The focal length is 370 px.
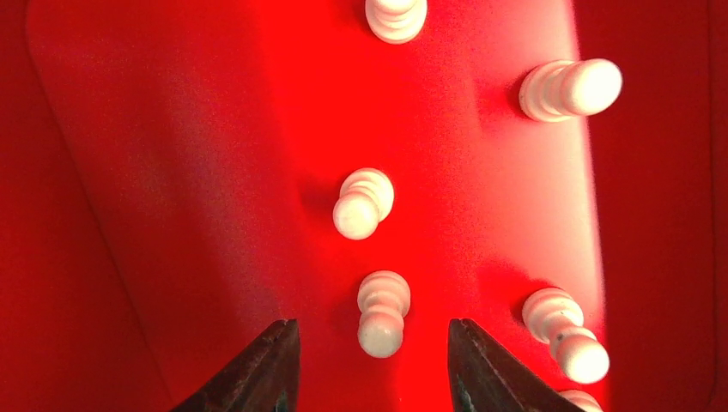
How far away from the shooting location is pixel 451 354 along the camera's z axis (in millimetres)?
91

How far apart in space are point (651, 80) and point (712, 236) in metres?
0.049

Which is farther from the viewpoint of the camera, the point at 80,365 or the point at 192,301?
the point at 192,301

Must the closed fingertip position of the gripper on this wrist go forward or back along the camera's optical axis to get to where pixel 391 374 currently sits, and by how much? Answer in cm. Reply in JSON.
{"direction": "forward", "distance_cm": 3.1}

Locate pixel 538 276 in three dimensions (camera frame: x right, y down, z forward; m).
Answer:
(0.053, 0.022, 0.113)

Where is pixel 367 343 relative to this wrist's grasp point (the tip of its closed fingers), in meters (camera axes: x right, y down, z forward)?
(-0.001, 0.001, 0.000)

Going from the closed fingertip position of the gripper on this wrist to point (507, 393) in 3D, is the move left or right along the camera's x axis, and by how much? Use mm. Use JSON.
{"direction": "right", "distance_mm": 20}

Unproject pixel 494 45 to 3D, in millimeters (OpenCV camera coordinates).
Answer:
(34, -43, 98)

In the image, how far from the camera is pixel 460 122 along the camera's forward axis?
10.4cm

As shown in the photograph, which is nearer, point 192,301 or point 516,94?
point 516,94

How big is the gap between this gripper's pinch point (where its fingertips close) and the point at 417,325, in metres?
0.030

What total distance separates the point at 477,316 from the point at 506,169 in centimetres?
4.7

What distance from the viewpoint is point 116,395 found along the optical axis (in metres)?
0.115

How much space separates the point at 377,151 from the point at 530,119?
43 mm

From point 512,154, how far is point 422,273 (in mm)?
44

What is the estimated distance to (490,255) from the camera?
11.3cm

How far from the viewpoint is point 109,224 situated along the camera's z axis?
0.122 meters

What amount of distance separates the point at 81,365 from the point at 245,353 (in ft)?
0.226

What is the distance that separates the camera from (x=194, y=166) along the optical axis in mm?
115

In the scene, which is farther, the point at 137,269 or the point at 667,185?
the point at 137,269

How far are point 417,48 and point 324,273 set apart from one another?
0.072 meters

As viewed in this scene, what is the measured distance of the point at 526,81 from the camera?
97mm

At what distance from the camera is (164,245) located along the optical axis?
0.402 ft

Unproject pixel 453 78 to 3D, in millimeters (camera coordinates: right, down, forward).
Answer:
(24, -35, 101)

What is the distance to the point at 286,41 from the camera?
103mm
